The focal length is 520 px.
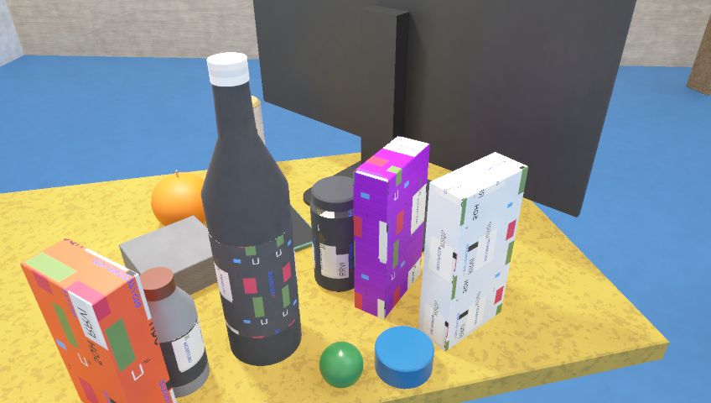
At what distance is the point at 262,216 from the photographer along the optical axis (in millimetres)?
438

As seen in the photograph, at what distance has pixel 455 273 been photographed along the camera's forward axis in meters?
0.49

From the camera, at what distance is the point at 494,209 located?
1.585 ft

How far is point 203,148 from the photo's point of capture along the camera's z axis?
264.0 centimetres

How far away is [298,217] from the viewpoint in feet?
2.43

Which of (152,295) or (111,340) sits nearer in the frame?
(111,340)

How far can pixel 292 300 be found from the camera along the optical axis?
511 millimetres

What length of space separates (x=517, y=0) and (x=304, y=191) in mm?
407

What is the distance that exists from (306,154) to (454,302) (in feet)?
6.93

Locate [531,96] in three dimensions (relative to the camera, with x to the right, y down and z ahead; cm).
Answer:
(18.8, -11.1, 55.9)

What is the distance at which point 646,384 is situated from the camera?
1414mm

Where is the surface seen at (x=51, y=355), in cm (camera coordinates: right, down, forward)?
(-31.4, 15.9, 54.2)

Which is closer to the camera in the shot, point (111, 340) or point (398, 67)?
point (111, 340)

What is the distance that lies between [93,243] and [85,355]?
315mm

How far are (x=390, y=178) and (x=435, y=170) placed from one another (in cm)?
39.3

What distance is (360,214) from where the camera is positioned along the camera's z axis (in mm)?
525

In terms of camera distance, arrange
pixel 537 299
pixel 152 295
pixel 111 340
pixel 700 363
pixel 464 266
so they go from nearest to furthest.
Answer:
pixel 111 340 < pixel 152 295 < pixel 464 266 < pixel 537 299 < pixel 700 363
